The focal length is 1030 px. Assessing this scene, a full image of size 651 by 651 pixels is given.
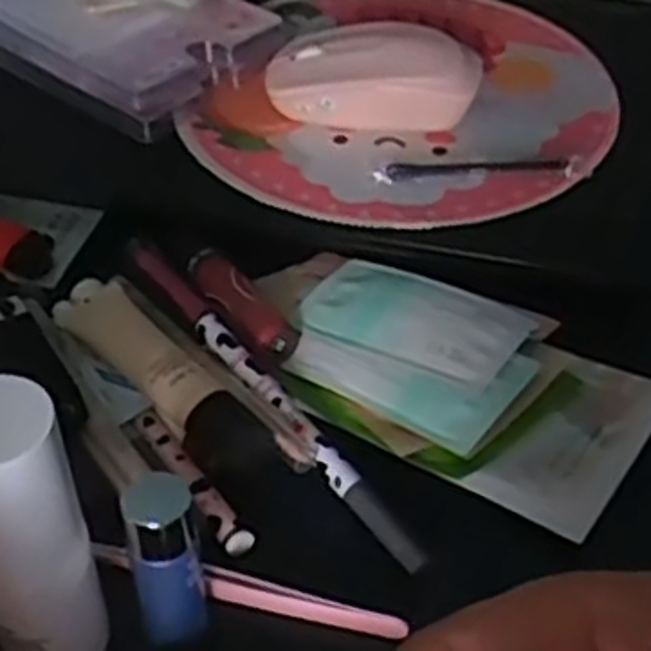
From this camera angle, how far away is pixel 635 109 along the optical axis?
0.52 m

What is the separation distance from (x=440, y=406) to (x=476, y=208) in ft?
0.37

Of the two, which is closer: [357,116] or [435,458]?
[435,458]

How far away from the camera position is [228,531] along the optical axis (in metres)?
0.34

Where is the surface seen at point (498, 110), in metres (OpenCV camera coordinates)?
(0.083, -0.102, 0.496)

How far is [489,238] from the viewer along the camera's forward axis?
42.6 centimetres

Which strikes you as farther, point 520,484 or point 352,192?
point 352,192

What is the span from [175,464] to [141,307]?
0.07 metres

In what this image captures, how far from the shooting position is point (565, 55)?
0.53 metres

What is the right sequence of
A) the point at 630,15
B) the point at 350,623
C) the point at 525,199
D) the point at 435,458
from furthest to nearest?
the point at 630,15, the point at 525,199, the point at 435,458, the point at 350,623

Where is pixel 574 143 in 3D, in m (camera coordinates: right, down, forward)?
(0.113, -0.083, 0.473)

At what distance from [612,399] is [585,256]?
0.07m

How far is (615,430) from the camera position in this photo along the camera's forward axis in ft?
1.23

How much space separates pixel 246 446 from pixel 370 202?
0.459 ft

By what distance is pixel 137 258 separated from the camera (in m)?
0.45

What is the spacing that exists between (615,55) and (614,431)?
241 millimetres

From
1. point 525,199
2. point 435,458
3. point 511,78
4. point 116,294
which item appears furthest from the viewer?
point 511,78

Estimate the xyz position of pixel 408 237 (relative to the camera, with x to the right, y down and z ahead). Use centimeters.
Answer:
(3.5, -3.7, 43.0)

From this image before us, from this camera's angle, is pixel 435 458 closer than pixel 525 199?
Yes

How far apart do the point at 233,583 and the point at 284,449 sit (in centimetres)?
5.0

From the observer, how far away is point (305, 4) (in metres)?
0.57

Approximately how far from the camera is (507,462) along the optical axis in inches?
14.39

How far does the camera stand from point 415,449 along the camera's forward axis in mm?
357
